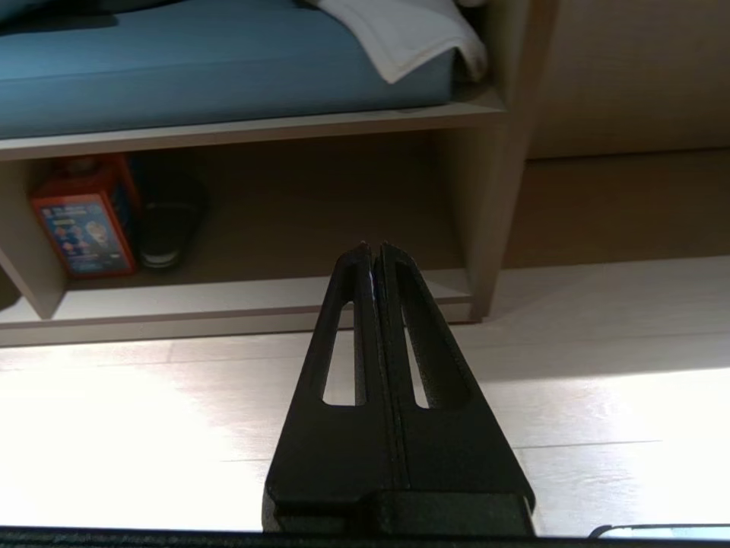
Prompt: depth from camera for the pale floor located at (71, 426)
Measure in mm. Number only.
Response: 820

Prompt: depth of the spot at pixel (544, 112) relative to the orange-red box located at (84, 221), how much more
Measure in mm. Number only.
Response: 345

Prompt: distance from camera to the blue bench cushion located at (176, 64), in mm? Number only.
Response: 621

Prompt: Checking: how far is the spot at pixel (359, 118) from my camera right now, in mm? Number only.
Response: 669

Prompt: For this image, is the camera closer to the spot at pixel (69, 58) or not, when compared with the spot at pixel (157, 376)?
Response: yes

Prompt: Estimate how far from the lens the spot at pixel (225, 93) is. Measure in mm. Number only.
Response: 644

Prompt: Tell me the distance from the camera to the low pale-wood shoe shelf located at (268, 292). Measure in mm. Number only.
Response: 928

